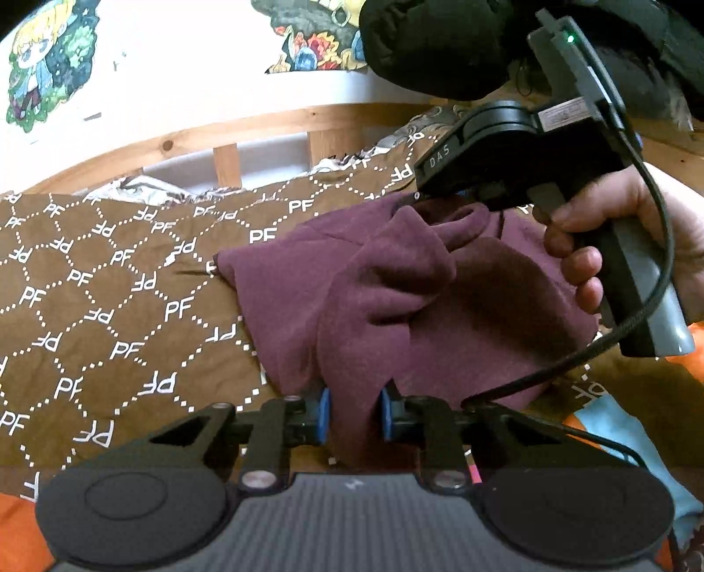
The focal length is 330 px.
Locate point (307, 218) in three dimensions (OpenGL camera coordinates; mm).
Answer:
(-61, 109, -398)

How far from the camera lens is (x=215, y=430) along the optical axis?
0.256ft

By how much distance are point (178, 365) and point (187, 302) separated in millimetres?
93

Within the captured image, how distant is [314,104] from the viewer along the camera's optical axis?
61.1 cm

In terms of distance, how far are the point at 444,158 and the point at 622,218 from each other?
98mm

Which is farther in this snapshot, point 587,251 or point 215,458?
point 587,251

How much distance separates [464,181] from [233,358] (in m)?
0.215

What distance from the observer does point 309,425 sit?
0.099 m

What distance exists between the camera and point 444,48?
350 millimetres

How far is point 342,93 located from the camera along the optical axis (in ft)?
2.043

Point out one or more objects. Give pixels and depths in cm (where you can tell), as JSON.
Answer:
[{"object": "brown bedspread", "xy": [110, 308], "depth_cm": 29.6}, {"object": "crumpled maroon garment", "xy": [396, 299]}, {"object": "wooden bed rail", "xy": [219, 131], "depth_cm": 50.8}]

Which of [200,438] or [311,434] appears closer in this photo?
[200,438]

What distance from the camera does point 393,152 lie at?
477 millimetres

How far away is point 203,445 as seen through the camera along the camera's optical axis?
69mm

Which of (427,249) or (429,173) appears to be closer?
(427,249)

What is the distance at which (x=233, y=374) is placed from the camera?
23.7 centimetres

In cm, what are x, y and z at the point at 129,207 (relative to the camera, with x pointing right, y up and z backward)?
(-36.1, 15.5, -41.0)

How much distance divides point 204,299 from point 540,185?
31.3 centimetres
